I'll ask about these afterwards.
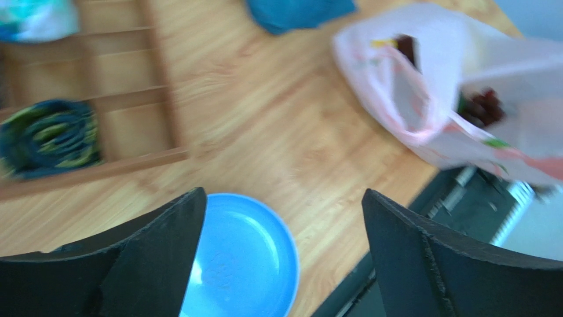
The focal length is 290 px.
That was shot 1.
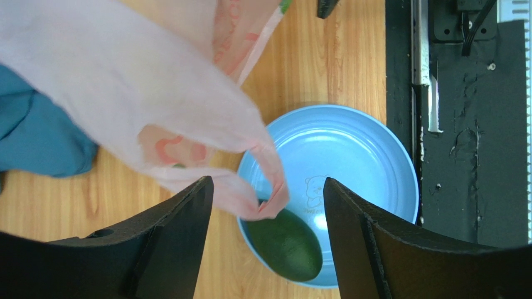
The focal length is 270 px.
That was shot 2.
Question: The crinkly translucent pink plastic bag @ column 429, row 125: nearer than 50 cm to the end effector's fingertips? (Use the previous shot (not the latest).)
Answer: yes

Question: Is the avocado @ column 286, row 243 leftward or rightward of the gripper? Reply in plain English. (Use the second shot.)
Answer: To reach the avocado @ column 286, row 243, the hand has to go right.

